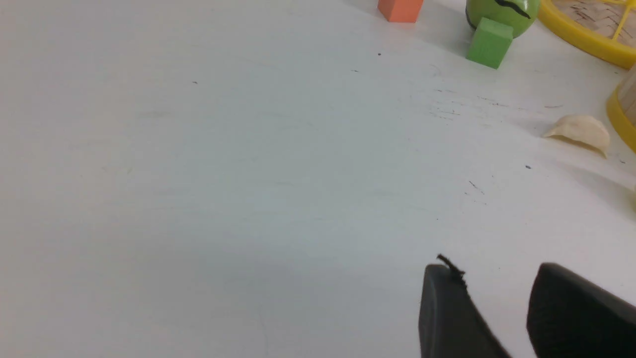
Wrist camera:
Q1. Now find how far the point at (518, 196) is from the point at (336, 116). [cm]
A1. 15.0

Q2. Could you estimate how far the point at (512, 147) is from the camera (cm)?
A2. 37.8

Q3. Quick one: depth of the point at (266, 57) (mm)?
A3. 403

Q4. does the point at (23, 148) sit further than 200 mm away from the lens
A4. yes

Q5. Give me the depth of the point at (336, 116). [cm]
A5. 36.0

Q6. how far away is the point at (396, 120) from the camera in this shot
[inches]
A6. 14.7

